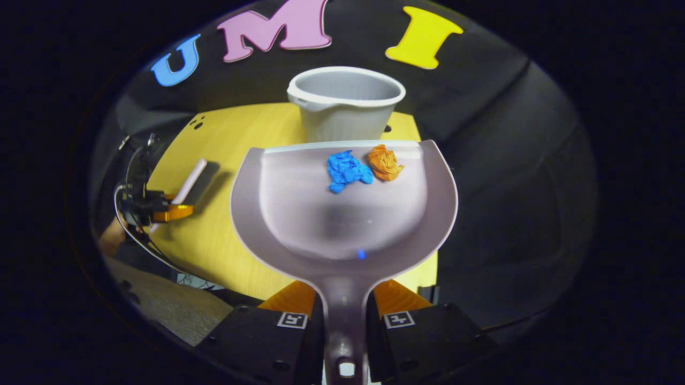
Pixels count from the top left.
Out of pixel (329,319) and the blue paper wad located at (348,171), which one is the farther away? blue paper wad located at (348,171)
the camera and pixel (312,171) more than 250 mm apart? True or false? false
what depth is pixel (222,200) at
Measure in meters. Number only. 0.39
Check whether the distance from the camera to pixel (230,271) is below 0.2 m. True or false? false
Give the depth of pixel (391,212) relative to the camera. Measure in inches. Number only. 6
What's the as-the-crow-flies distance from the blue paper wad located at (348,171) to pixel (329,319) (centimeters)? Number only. 15
